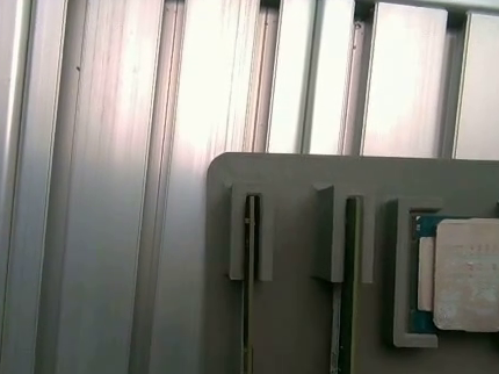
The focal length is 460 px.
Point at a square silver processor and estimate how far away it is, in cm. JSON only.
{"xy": [484, 256], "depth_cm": 17.3}
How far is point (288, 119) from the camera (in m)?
0.192
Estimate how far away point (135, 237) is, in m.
0.191
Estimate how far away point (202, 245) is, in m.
0.190
